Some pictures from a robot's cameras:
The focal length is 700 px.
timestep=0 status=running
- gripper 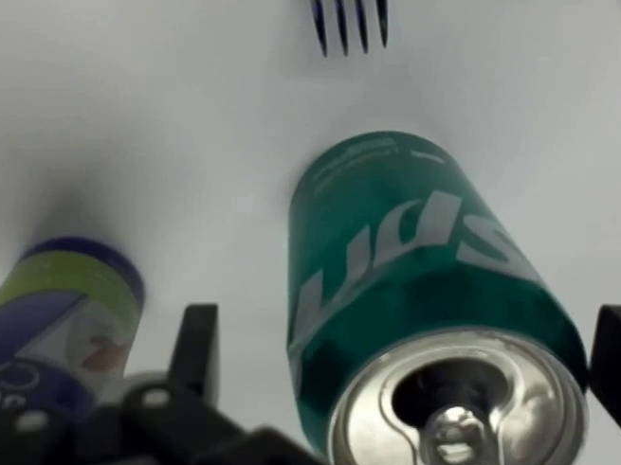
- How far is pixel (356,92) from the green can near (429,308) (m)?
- 0.102 m
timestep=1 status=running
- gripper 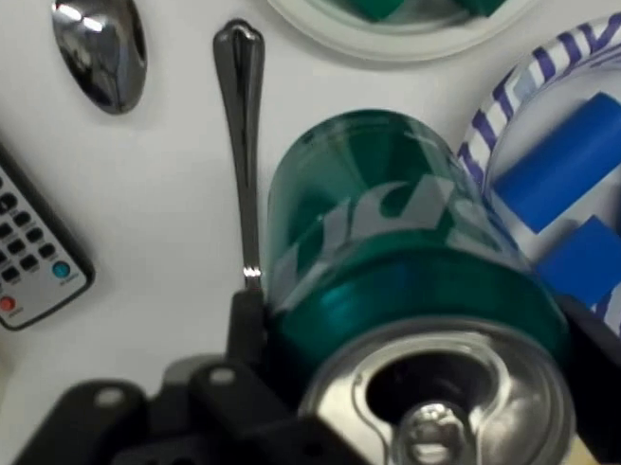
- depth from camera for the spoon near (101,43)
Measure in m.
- 0.276 m
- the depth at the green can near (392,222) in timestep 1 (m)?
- 0.144 m
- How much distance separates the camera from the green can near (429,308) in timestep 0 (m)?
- 0.147 m
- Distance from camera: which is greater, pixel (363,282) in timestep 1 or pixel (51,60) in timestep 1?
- pixel (51,60) in timestep 1
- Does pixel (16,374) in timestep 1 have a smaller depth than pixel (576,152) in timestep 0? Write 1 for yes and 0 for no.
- 0
